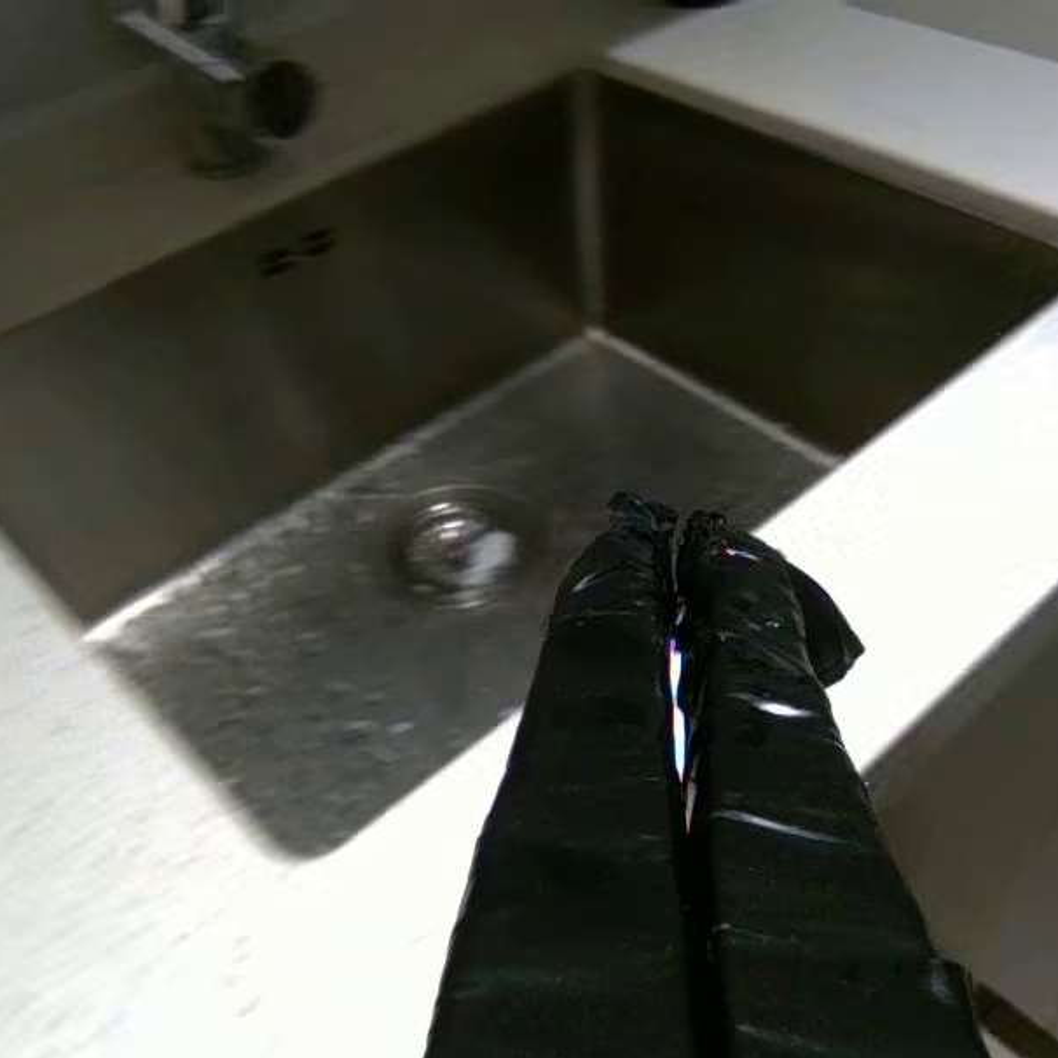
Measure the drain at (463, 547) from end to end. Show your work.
Physical span: about 9.1 cm
Endpoints: (391, 547), (528, 547)
Apparent span = 528 - 391 = 137 px
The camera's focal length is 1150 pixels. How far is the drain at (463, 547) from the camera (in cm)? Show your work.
Distance = focal length * physical span / apparent span = 1150 * 9.1 / 137 = 76.4 cm
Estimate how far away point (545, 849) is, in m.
0.090
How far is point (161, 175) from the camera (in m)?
0.683
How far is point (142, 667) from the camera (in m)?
0.691
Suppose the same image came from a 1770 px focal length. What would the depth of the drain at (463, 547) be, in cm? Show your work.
Distance = focal length * physical span / apparent span = 1770 * 9.1 / 137 = 117.6 cm
